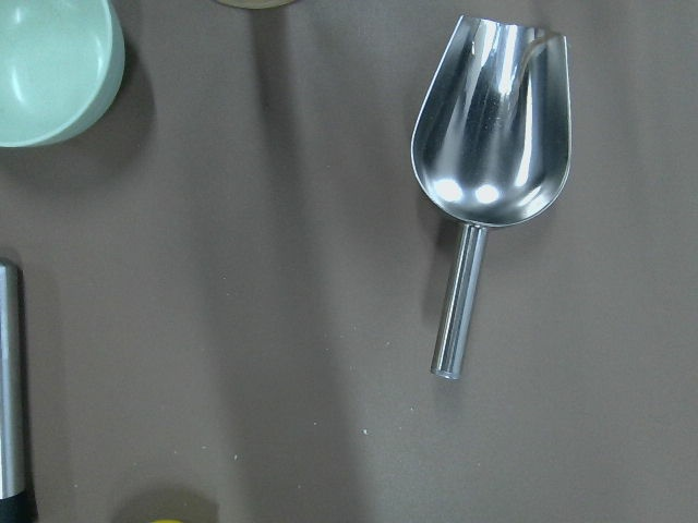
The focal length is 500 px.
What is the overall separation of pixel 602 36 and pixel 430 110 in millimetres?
134

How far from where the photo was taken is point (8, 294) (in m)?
0.362

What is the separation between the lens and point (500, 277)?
0.349m

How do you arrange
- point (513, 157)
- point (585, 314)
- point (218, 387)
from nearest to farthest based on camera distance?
1. point (513, 157)
2. point (585, 314)
3. point (218, 387)

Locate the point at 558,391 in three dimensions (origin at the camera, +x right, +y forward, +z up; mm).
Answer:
(144, 348, -91)

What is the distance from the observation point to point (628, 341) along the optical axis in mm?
343

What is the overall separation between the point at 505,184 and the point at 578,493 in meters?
0.220

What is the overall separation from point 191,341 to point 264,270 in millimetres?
75

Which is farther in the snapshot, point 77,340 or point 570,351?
point 77,340

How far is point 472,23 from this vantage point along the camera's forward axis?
0.323m

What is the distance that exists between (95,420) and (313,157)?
0.832ft

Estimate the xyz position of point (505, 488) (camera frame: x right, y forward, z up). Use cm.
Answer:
(10.9, 35.3, -16.0)

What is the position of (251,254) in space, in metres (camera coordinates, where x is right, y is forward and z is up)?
(-0.071, 0.362, 0.004)

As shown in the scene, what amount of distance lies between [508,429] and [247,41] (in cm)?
32.9

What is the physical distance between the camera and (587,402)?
34.6 cm

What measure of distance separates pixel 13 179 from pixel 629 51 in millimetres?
448

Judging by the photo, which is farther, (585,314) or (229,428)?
(229,428)

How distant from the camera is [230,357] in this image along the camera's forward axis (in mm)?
366

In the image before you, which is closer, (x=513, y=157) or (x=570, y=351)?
(x=513, y=157)

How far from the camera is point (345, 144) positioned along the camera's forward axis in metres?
0.355

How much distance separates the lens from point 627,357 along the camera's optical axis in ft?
1.126

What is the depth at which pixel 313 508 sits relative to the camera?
365mm

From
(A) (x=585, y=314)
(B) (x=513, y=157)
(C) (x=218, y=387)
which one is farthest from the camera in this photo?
(C) (x=218, y=387)
